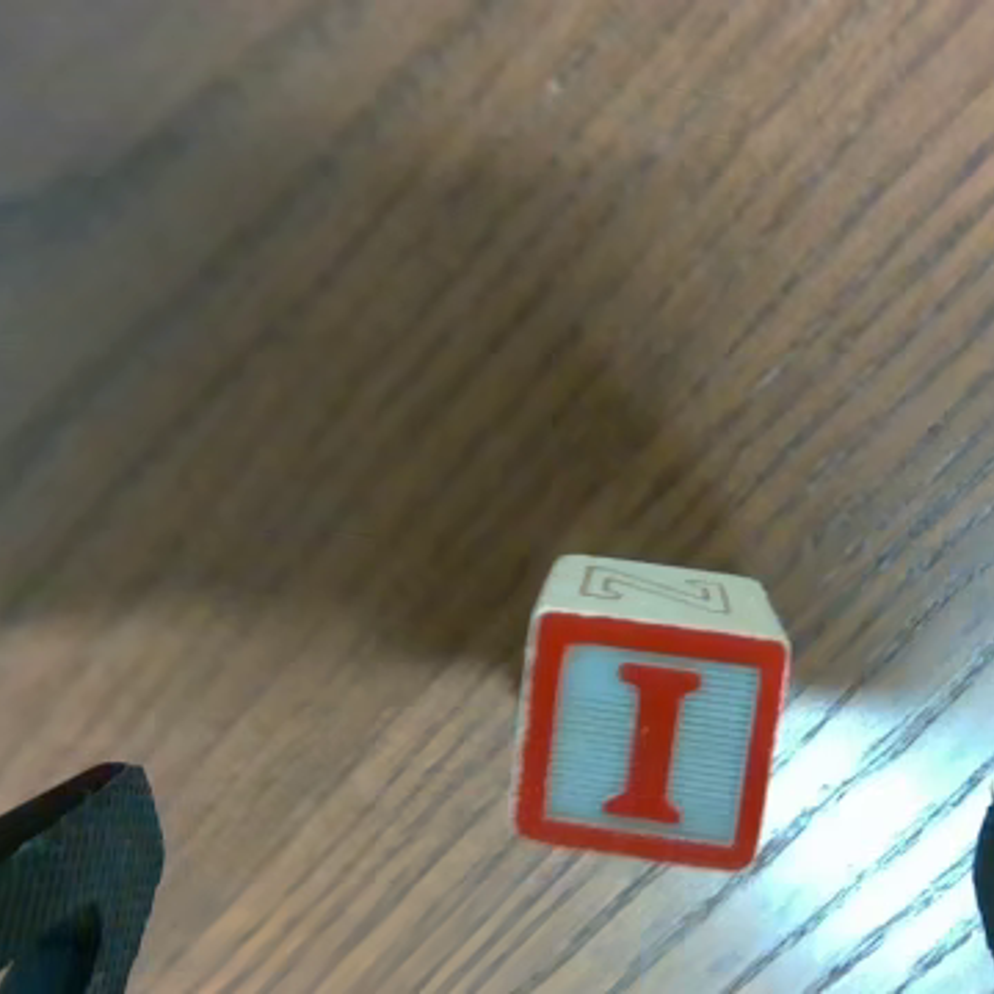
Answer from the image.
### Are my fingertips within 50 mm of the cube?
yes

